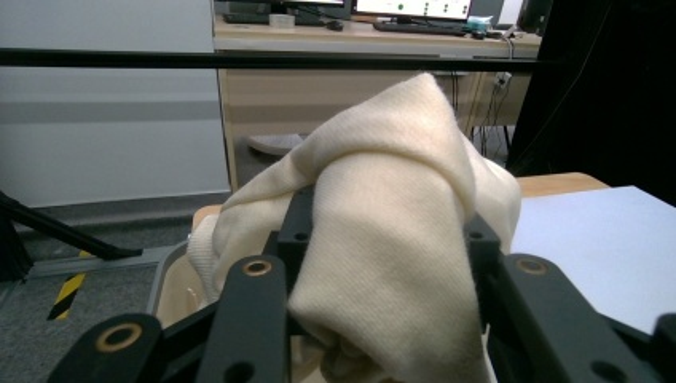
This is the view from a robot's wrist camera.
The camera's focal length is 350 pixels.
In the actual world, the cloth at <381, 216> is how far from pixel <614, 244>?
approximately 585 mm
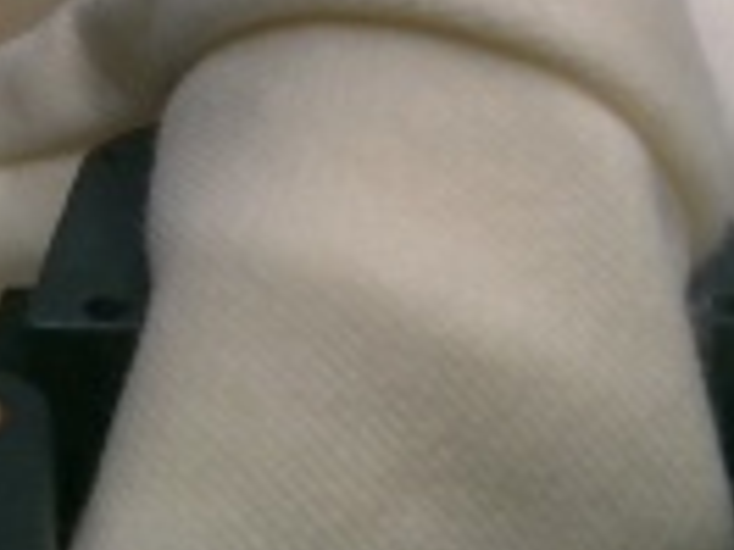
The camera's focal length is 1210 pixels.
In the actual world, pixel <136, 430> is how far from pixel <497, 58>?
approximately 34 mm
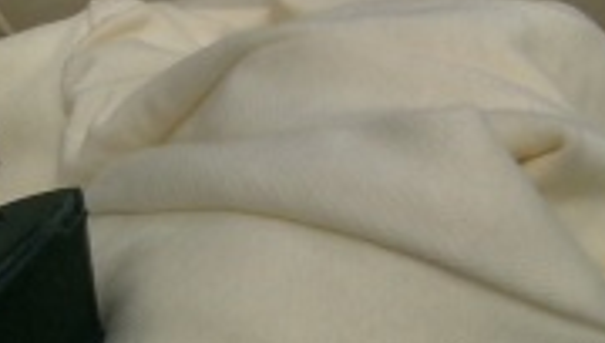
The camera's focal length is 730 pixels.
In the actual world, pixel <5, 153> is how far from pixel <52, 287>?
approximately 135 mm
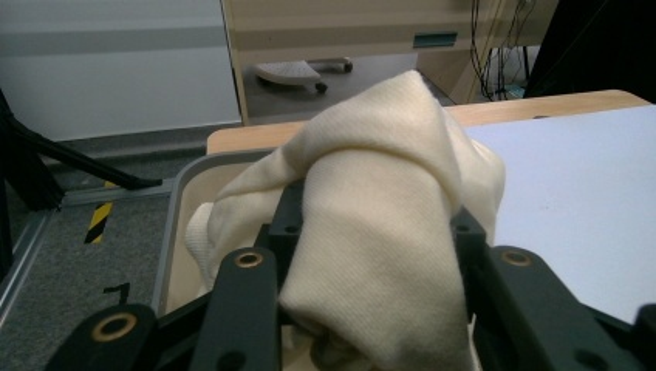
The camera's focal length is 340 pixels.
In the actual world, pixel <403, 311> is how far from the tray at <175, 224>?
approximately 195 mm
